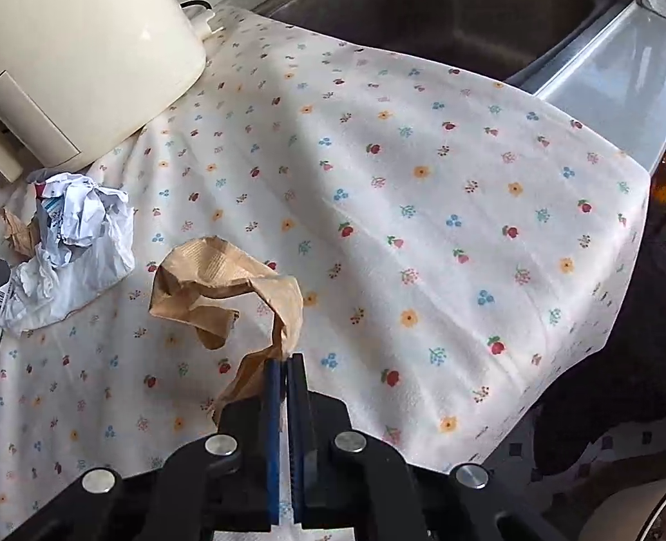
* **sensor-to-pixel (492, 159) distance:** 192 millimetres
* **camera-to-pixel (190, 44) distance:** 304 millimetres
* **pixel (52, 353)-to-pixel (427, 42) depth gap:** 282 millimetres
* **straight-line distance pixel (52, 353) to pixel (130, 315):** 77 millimetres
* **range to pixel (348, 145):** 218 millimetres
* **pixel (507, 136) observed depth:** 196 millimetres
* **pixel (130, 315) range from camera:** 211 millimetres
